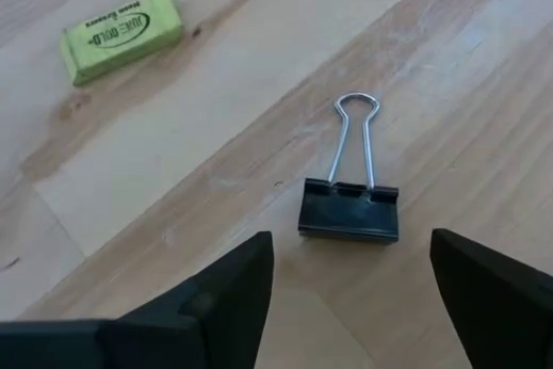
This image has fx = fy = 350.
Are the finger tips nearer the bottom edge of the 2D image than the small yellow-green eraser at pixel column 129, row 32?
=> Yes
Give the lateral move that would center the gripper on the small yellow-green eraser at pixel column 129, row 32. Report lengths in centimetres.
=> Left by 8.0 cm
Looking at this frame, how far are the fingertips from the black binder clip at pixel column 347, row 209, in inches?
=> About 0.4 in
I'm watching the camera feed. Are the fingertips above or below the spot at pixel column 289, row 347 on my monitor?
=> Above
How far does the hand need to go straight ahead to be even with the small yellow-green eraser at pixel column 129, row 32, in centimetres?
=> About 4.0 cm
